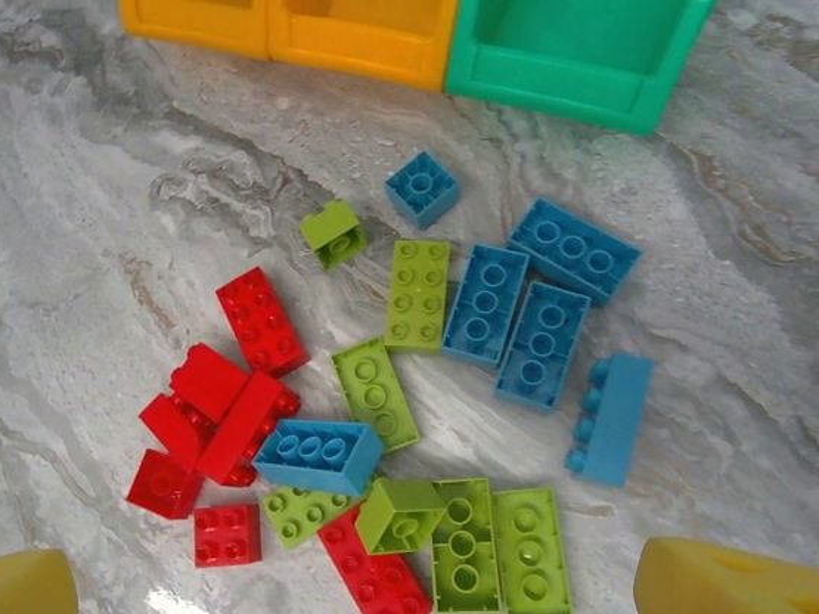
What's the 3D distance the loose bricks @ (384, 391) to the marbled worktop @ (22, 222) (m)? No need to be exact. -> It's about 0.30 m.
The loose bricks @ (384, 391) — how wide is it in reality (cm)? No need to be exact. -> Just about 3 cm.
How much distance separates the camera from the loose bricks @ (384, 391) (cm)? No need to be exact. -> Approximately 32 cm.
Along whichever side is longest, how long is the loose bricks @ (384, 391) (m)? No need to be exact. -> I'd say 0.06 m.
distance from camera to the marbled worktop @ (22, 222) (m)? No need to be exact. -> 0.42 m.
